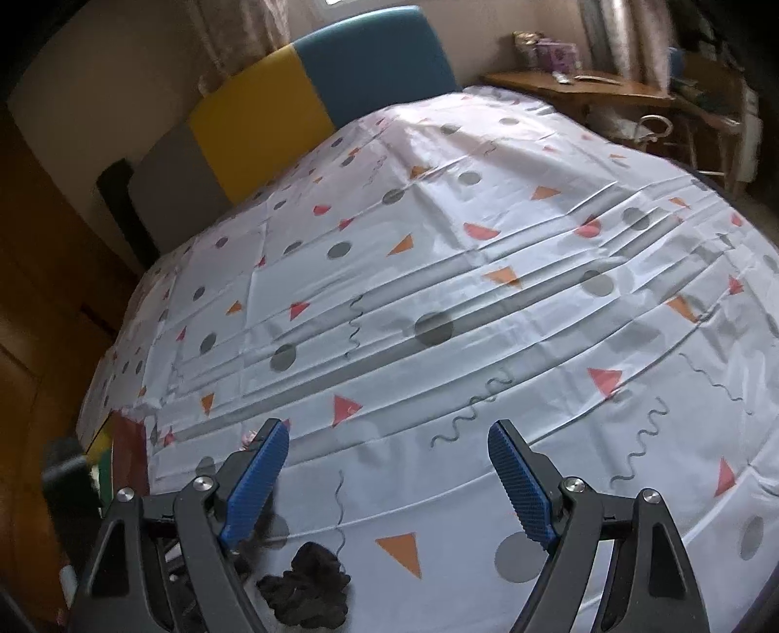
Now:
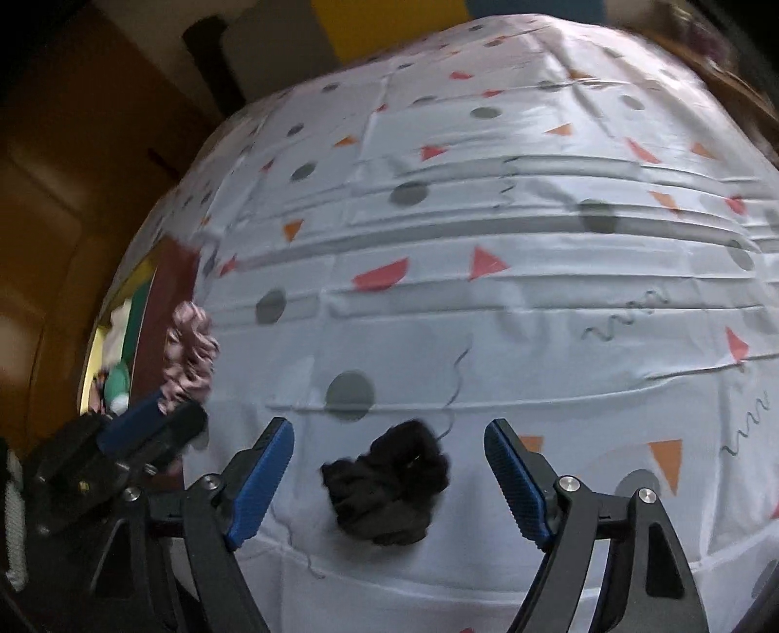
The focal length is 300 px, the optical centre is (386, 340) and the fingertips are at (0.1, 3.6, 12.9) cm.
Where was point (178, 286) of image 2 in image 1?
[134, 458]
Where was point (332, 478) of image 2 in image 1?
[261, 588]
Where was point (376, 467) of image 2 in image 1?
[296, 577]
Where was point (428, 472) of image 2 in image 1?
[329, 576]
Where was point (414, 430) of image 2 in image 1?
[311, 548]
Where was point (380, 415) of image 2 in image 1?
[296, 541]
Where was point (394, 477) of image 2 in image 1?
[310, 582]
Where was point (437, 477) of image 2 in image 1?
[336, 579]
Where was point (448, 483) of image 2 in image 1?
[345, 581]
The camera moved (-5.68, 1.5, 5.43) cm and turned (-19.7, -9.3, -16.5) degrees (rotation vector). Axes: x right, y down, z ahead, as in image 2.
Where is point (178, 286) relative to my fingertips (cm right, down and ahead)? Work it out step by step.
In image 1: (134, 458)
Lens distortion: too large to triangulate
Depth by eye ≈ 25.1 cm
Right of the camera ≈ -21.5 cm
Down from the camera ≈ -5.5 cm
From the fingertips = (right, down, depth) - fingertips = (-21.5, -5.5, 25.1) - (0.1, 3.6, 12.9) = (-21.6, -9.1, 12.2) cm
Between the fingers? no
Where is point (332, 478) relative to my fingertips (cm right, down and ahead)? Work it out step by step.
In image 1: (261, 588)
Lens distortion: too large to triangulate
Depth by eye ≈ 11.3 cm
Right of the camera ≈ -2.3 cm
Down from the camera ≈ 5.7 cm
From the fingertips = (right, down, depth) - fingertips = (-2.3, 5.7, 11.3) - (0.1, 3.6, 12.9) = (-2.4, 2.1, -1.6) cm
Between the fingers? maybe
